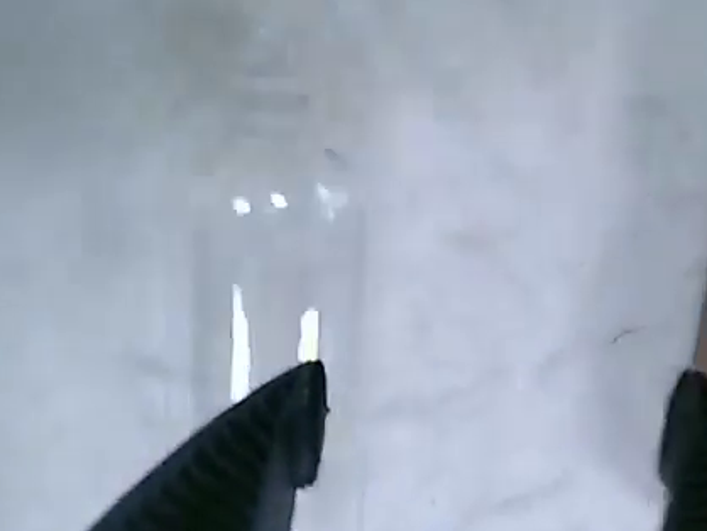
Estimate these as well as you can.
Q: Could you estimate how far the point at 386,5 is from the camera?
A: 17.4 cm
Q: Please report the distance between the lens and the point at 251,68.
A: 17.2 cm
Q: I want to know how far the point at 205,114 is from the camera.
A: 17.3 cm
